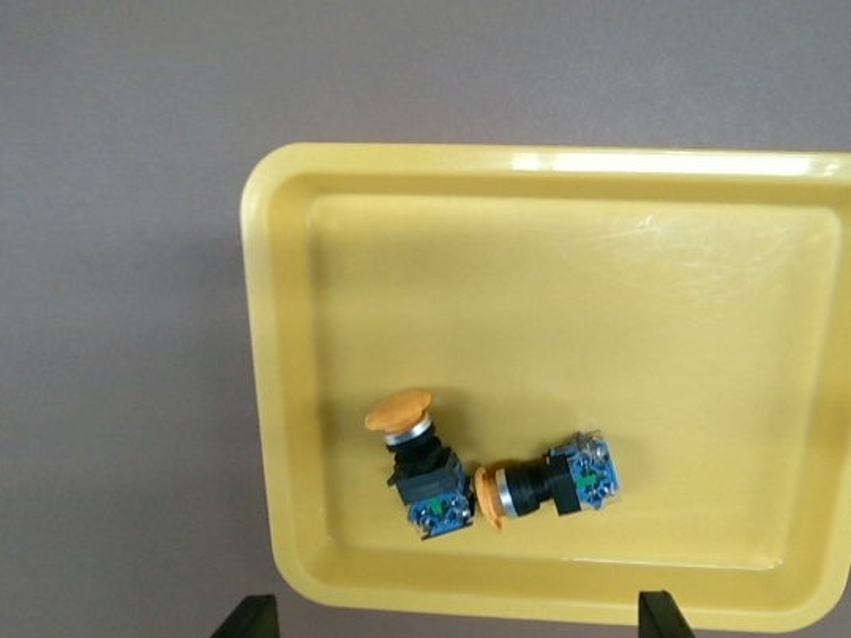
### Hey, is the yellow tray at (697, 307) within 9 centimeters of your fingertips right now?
Nope.

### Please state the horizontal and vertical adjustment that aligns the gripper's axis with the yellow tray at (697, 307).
11.9 centimeters to the right / 8.0 centimeters up.

